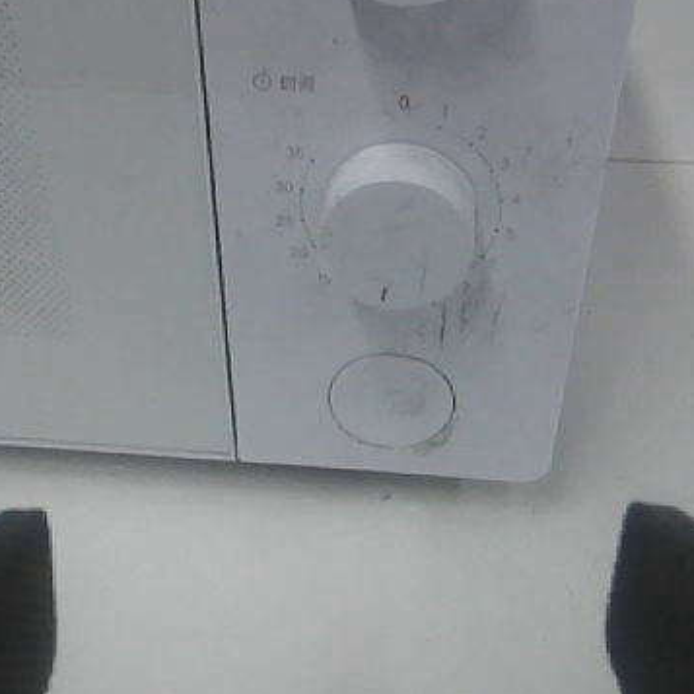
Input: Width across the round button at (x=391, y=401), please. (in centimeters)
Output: 3.5
